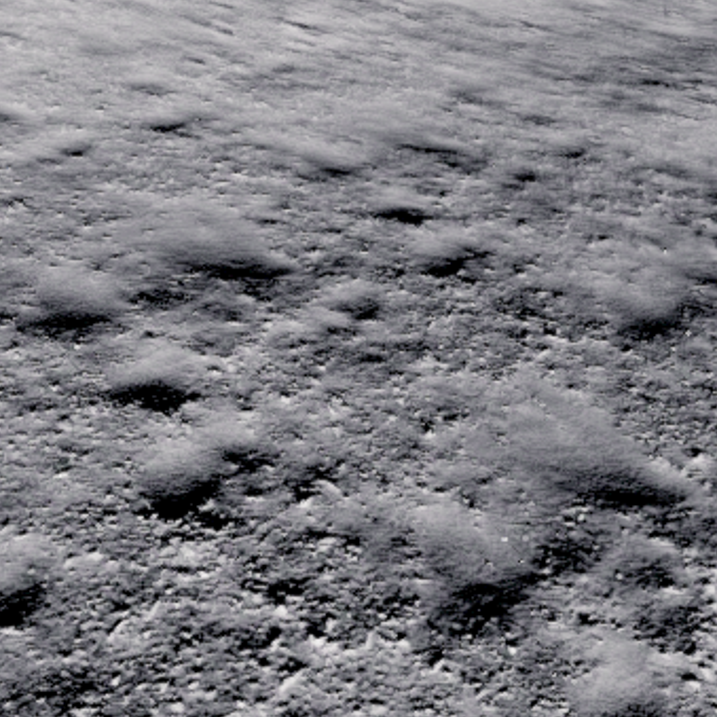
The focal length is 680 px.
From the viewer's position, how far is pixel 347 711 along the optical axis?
388 centimetres

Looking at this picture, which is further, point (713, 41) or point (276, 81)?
point (713, 41)

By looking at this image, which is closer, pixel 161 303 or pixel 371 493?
pixel 371 493

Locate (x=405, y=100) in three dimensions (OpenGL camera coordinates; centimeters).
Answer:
(64, 390, -1078)

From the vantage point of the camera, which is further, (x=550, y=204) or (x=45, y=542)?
(x=550, y=204)

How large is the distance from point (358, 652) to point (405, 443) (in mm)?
1851

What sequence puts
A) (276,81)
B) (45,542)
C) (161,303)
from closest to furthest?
(45,542) < (161,303) < (276,81)

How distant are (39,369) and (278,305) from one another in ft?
7.49

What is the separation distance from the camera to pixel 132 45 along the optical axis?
33.4 feet

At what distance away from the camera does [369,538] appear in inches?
189

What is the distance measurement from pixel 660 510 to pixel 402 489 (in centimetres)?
210

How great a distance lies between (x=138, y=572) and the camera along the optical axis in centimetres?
421

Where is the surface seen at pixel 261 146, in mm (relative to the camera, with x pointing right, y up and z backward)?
(-1301, 2695, -8850)

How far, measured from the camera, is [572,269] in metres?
8.09

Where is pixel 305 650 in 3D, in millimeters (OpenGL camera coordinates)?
(-342, -1830, -4091)

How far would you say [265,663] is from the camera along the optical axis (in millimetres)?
3972

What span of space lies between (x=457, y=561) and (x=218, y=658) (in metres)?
1.83

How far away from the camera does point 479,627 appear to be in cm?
448

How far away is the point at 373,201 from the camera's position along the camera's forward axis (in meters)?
8.37

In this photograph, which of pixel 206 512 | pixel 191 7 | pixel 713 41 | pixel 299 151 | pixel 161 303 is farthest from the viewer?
pixel 713 41

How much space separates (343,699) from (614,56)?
13.7 meters

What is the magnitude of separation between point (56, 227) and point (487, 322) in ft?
14.8

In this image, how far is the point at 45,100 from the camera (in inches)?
336
